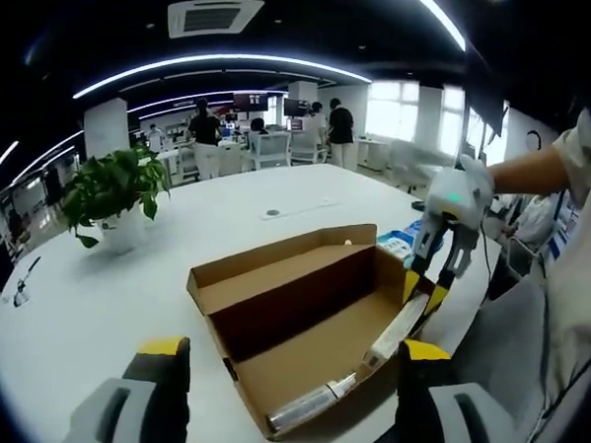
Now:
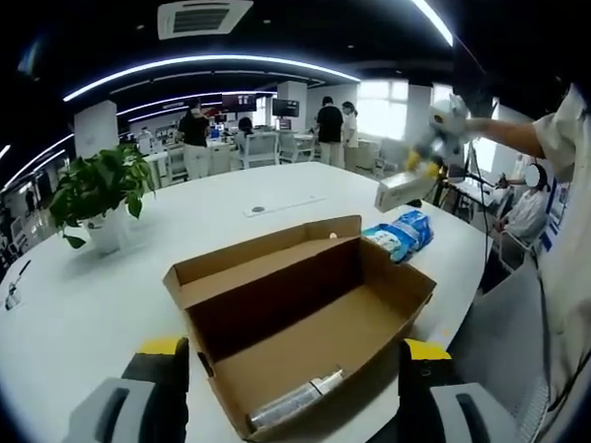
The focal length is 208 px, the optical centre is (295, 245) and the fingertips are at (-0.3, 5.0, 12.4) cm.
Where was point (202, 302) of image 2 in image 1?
[225, 308]
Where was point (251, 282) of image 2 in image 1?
[272, 289]
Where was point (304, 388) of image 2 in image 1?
[320, 390]
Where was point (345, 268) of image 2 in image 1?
[360, 275]
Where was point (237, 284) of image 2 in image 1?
[258, 291]
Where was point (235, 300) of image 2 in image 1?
[255, 305]
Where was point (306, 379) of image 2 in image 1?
[322, 382]
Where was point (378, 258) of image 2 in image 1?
[391, 265]
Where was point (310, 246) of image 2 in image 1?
[326, 252]
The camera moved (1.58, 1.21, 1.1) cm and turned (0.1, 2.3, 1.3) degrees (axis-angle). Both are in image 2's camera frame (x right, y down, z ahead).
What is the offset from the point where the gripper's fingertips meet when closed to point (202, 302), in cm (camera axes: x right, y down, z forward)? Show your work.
In image 1: (225, 308)
Lens distortion: too large to triangulate
Depth ≈ 21.2 cm
Right of the camera ≈ -10.4 cm
Down from the camera ≈ 6.4 cm
From the fingertips = (right, down, depth) - fingertips = (-10.4, 6.4, 21.2) - (-0.3, 5.0, 12.4) = (-10.1, 1.4, 8.8) cm
Between the fingers? no
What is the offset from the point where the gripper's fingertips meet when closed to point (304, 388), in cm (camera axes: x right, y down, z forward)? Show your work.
In image 1: (320, 390)
Lens distortion: too large to triangulate
Depth ≈ 18.7 cm
Right of the camera ≈ 1.0 cm
Down from the camera ≈ 15.4 cm
From the fingertips = (right, down, depth) - fingertips = (1.0, 15.4, 18.7) - (-0.3, 5.0, 12.4) = (1.3, 10.4, 6.3) cm
Between the fingers? no
